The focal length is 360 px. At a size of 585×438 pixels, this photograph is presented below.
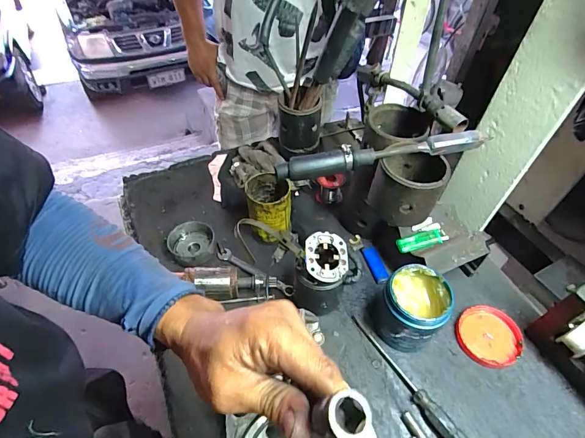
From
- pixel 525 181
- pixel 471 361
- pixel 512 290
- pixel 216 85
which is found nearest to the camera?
pixel 471 361

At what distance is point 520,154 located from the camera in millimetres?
680

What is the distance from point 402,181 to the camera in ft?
1.450

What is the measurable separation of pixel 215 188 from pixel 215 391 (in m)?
0.568

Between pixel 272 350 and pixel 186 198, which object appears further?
pixel 186 198

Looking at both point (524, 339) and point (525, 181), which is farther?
point (525, 181)

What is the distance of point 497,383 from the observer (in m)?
0.516

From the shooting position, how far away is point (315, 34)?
88.5cm

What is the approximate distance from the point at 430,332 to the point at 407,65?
47.4 centimetres

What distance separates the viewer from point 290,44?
0.906 meters

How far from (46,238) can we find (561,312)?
61.0cm

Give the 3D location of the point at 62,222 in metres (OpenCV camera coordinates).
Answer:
(-0.205, 0.004, 0.322)

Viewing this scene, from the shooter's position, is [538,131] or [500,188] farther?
[500,188]

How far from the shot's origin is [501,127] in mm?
694

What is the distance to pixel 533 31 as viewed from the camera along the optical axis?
59.0cm

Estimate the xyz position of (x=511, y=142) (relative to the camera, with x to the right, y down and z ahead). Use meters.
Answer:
(0.418, -0.146, 0.690)

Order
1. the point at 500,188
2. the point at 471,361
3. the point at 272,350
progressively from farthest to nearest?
the point at 500,188 → the point at 471,361 → the point at 272,350

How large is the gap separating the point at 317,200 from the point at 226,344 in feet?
1.731

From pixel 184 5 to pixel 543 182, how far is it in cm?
110.9

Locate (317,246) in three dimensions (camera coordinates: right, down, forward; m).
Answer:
(0.034, 0.038, 0.507)

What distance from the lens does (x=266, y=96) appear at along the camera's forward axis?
1057 mm

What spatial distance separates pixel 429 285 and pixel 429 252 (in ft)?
0.176

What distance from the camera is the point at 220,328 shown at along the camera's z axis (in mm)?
243
